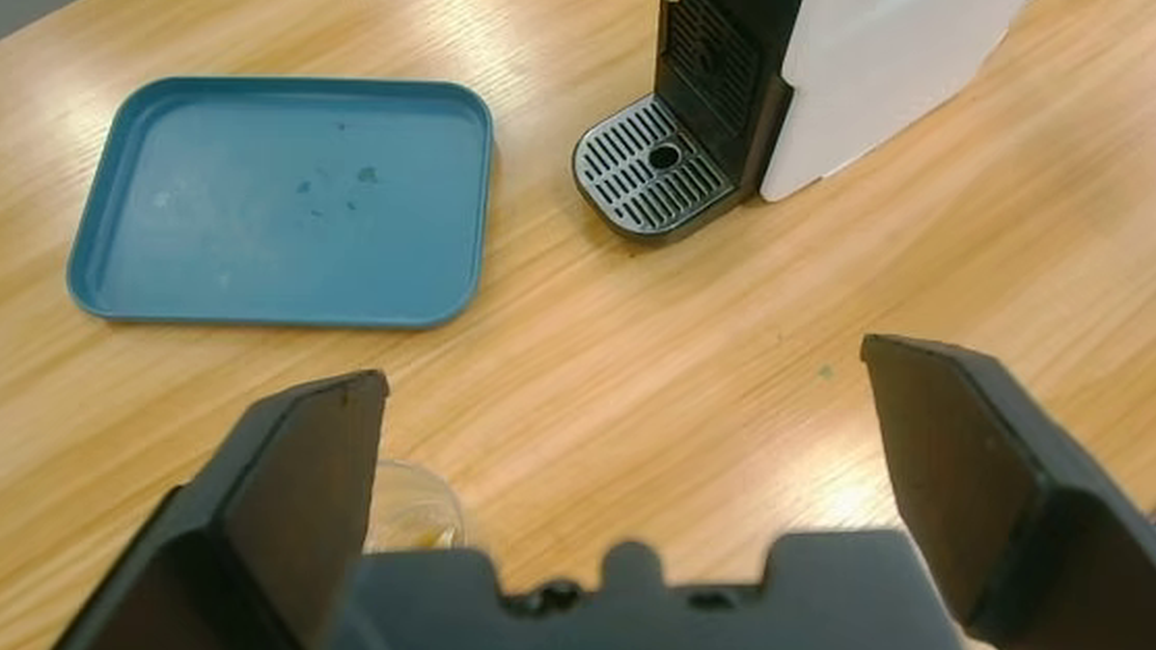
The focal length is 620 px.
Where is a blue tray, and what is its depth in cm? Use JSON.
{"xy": [258, 200], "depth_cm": 38.1}
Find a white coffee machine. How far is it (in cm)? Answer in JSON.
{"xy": [833, 7], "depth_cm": 25.0}
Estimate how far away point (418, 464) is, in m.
0.339
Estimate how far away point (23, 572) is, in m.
0.317
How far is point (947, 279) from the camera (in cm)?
37.7
